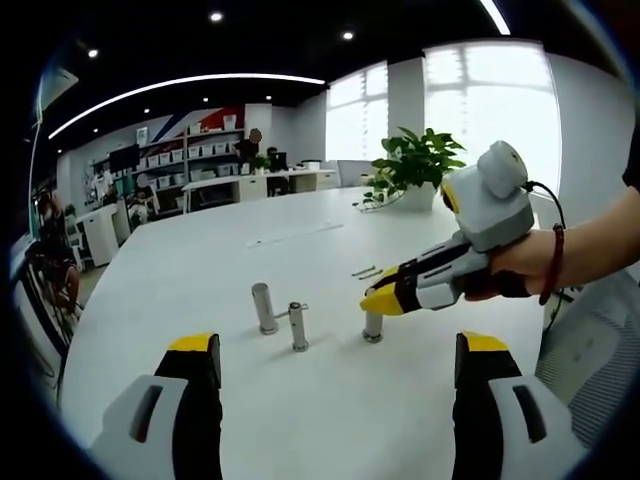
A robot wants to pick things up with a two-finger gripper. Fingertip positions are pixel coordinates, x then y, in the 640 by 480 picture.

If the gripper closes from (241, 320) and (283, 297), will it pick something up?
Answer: Yes

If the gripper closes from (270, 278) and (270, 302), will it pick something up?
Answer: No

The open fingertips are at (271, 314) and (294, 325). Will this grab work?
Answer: No

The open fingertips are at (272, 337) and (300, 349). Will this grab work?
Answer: No

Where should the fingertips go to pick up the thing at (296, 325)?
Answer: [[286, 322], [311, 333]]

